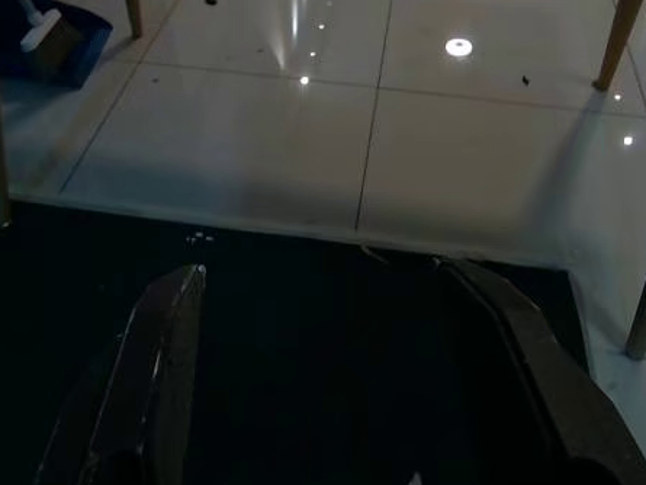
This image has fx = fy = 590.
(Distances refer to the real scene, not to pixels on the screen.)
How far does the spot at (341, 202) sit from the spot at (568, 138)? A rough figure will do.

19 inches.

Estimate the distance from the camera to the spot at (270, 230). A rough figure will do.

41 inches.

the depth at the spot at (212, 215)? A rough figure will do.

42 inches.

Which sits closer to the camera, the spot at (565, 266) or the spot at (568, 138), in this frame?

The spot at (565, 266).

Which lies at a shorter distance from the camera: the spot at (5, 180) or the spot at (169, 324)?

The spot at (169, 324).

what depth is the spot at (341, 202) at
A rough figure will do.

43 inches.

